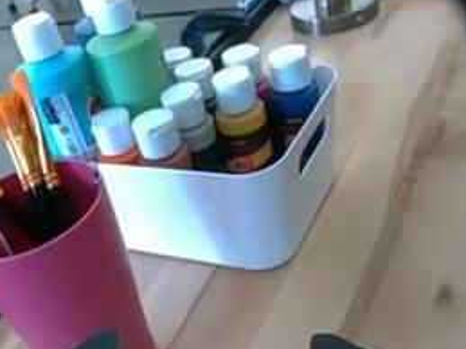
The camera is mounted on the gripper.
**Question:** If the photo were a map with north at the top, would the magenta cup be south of the white cap at 36,29?
**Answer:** yes

**Question:** Would the centre of the photo get closer to the white cap at 36,29 if the white cap at 36,29 were nudged slightly leftward?
**Answer:** no

**Question:** If the arm must stay on the far side of the bottle at 125,51 from the white cap at 36,29, which side of the bottle at 125,51 should it be on, left or right?
**Answer:** right

